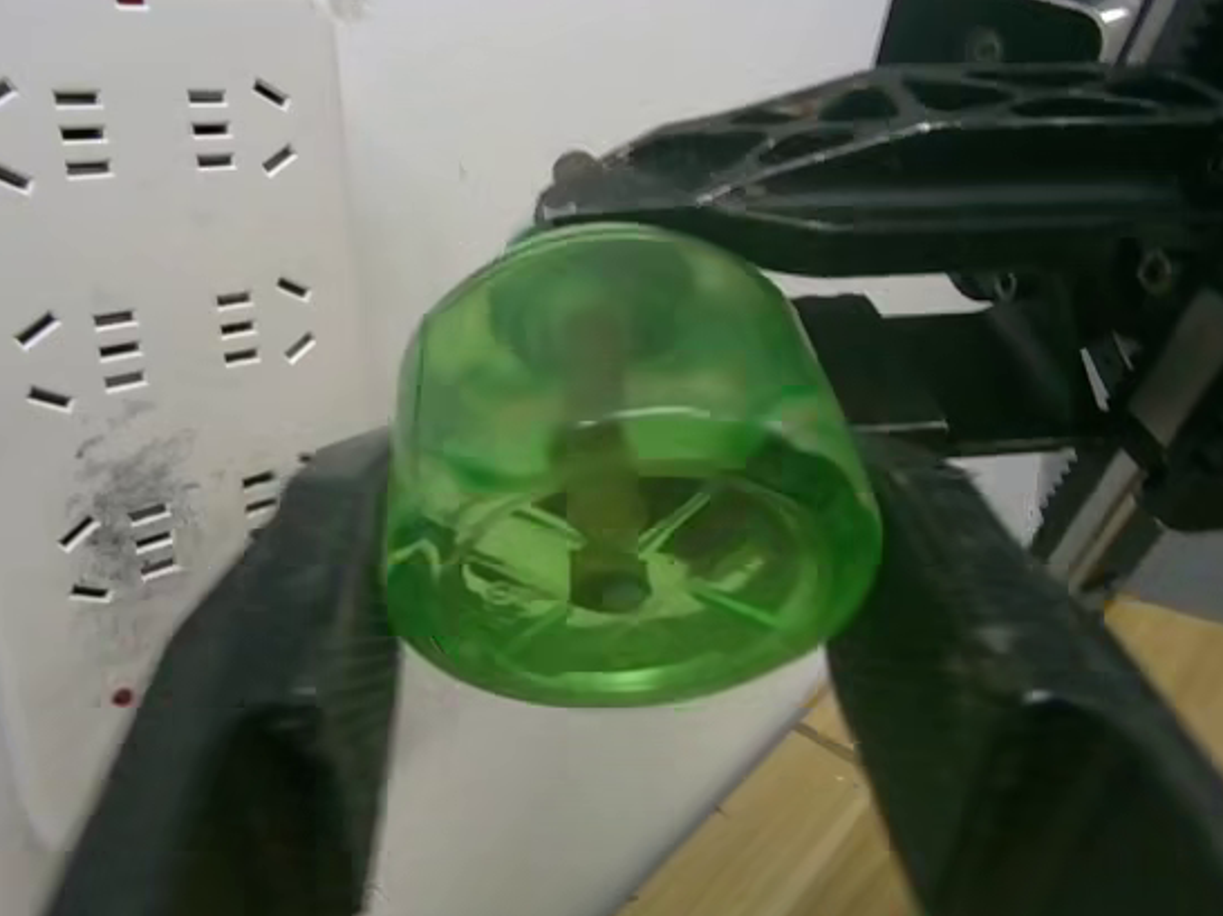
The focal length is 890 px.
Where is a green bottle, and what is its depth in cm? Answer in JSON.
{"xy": [632, 520], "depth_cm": 7.0}
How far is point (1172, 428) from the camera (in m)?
0.10
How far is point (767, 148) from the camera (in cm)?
9.2
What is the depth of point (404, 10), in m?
0.26
